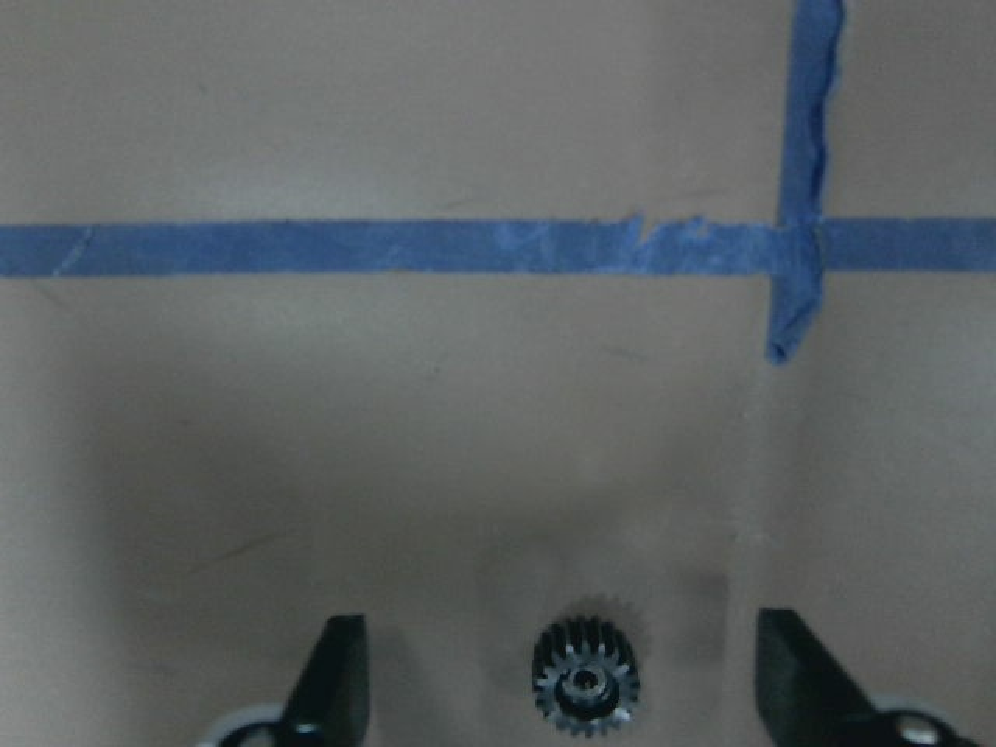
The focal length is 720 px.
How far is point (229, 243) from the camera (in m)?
0.139
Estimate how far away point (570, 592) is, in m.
0.153
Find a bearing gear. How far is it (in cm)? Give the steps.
Location: (585, 680)
Edges: (533, 676), (637, 676)
Apparent span = 637 - 533 = 104 px
Real span: about 2.1 cm
Distance from the camera = focal length * real span / apparent span = 720 * 2.1 / 104 = 14.5 cm
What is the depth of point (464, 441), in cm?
14.6
